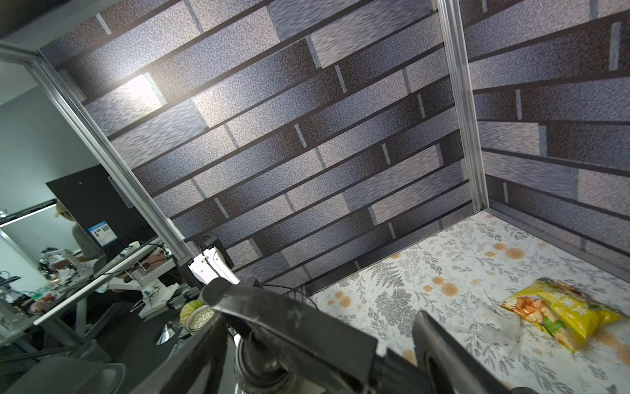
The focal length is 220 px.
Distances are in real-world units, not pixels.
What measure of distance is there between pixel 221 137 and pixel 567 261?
94.6 centimetres

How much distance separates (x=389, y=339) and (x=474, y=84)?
713 millimetres

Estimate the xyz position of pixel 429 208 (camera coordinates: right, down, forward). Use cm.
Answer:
(41.5, 3.3, 82.0)

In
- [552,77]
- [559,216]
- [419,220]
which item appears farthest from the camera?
[419,220]

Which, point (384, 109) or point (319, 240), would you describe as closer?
point (384, 109)

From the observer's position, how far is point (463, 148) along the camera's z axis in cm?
76.0

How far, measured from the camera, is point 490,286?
0.560m

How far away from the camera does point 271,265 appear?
80.8 cm

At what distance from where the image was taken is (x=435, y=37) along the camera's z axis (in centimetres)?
63.7

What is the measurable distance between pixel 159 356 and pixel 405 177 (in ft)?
8.495

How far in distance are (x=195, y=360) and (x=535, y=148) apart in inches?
31.24

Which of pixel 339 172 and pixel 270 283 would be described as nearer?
pixel 339 172

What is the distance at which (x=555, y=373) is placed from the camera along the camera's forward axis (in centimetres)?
39.0

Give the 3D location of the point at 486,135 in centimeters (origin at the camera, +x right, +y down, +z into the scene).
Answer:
(52.9, -18.5, 69.2)

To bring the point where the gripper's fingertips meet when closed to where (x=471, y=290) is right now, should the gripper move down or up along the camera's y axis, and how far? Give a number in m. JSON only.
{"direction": "down", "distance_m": 0.171}

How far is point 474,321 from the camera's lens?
20.12 inches

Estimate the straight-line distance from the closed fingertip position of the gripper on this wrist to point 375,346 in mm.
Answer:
28

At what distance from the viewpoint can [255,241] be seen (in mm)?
769

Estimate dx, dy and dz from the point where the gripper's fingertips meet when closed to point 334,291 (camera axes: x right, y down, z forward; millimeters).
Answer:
(57, 250, 677)

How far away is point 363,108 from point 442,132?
0.286 meters

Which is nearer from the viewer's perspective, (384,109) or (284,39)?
(284,39)

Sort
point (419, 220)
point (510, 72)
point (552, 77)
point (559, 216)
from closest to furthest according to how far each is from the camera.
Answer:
point (552, 77) → point (510, 72) → point (559, 216) → point (419, 220)

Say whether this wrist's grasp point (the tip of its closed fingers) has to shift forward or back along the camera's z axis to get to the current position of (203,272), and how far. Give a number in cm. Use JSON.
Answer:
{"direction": "forward", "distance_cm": 33.5}

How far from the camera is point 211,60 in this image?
0.582 m

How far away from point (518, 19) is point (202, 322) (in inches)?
48.98

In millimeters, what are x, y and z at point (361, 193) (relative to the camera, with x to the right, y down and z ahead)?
(151, -17, 761)

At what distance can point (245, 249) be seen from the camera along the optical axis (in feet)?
2.541
